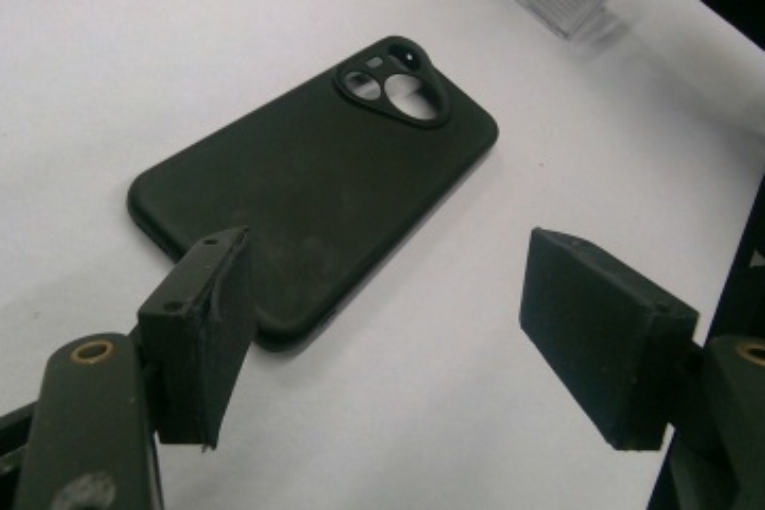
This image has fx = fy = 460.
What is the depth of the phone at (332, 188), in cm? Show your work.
Real size: about 7.6 cm
Opposite edges: (254, 112), (395, 248)
Size in the image = sqrt((395 - 254)^2 + (248 - 112)^2) = 196 px
Depth = focal length * real size / size in the image = 460 * 7.6 / 196 = 17.8 cm
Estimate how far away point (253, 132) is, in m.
0.176
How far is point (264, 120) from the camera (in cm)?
18.1
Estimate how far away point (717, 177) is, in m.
0.296
